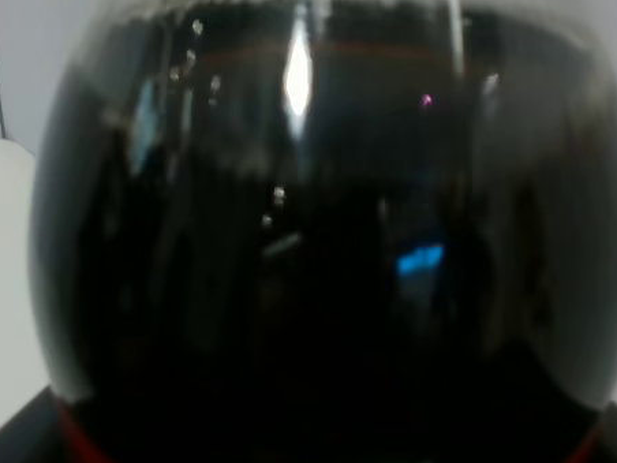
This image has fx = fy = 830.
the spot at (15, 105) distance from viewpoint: 70.9 centimeters
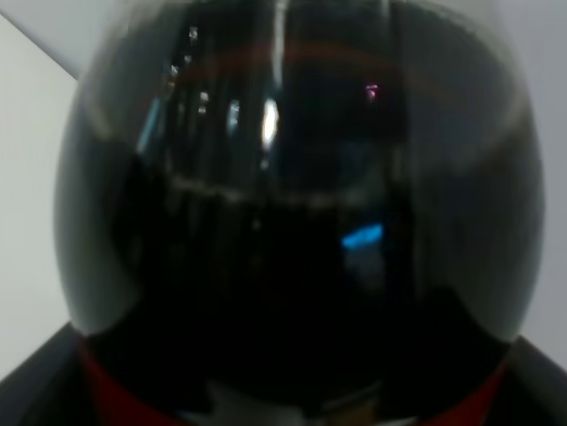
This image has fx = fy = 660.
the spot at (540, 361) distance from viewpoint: 10.0 centimeters
